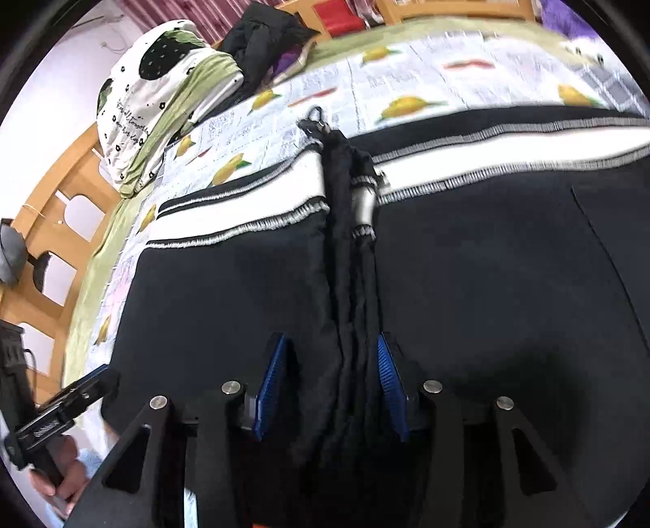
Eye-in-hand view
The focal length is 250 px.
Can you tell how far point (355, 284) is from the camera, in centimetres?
Point (355, 284) sits about 12.6 cm away.
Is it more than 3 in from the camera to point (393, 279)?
Yes.
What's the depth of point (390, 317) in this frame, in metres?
I'd say 0.117 m.
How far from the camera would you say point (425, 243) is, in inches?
Estimated at 5.0 in.
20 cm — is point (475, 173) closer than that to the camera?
Yes.
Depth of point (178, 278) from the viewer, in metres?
Around 0.169 m.
